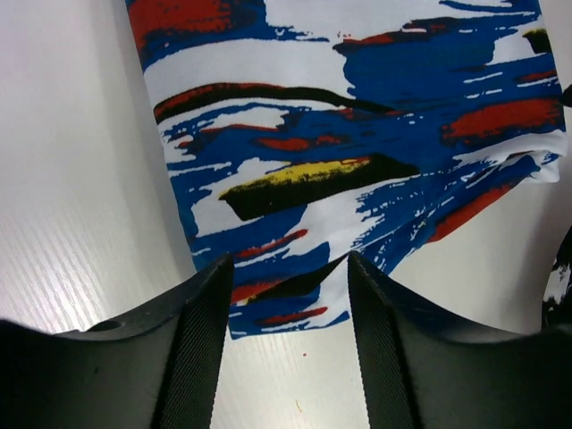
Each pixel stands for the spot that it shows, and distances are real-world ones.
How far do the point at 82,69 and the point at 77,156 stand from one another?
0.170 feet

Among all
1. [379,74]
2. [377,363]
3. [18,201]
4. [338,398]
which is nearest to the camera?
[377,363]

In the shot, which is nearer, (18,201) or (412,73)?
(18,201)

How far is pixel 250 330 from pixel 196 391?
125 millimetres

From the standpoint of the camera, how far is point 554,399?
0.120 ft

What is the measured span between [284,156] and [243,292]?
3.37 inches

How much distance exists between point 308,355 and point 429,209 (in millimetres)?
155

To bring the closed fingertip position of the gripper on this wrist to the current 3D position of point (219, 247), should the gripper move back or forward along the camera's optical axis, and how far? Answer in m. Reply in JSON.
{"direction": "forward", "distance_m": 0.057}

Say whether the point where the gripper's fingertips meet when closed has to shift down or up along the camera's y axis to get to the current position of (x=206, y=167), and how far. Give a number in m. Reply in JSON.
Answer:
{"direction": "up", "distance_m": 0.046}

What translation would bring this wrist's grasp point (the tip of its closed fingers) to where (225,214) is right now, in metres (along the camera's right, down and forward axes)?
(-0.037, -0.019, 0.057)

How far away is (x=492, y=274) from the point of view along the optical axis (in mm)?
395

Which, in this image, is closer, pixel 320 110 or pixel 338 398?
pixel 320 110

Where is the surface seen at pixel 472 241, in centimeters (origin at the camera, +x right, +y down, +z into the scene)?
(19.6, 2.8, 37.6)

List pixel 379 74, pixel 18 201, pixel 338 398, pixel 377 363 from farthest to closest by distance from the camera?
pixel 338 398 → pixel 379 74 → pixel 18 201 → pixel 377 363

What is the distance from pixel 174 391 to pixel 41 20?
0.727ft

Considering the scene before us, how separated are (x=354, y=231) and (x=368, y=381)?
12.9 centimetres

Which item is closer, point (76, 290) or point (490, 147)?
point (76, 290)

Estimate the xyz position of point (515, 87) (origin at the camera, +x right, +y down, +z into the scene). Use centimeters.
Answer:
(18.6, -10.7, 28.7)

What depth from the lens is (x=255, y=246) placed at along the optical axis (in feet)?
0.68

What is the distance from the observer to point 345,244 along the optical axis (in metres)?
0.23

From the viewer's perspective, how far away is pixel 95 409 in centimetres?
5.3

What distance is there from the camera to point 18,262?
7.82 inches

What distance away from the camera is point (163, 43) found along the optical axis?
0.20m

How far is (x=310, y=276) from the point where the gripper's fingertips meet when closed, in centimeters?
7.3

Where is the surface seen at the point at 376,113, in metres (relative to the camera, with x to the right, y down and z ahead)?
(0.061, -0.073, 0.249)

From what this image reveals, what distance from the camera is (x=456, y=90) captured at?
27.4cm

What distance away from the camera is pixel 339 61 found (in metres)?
0.23
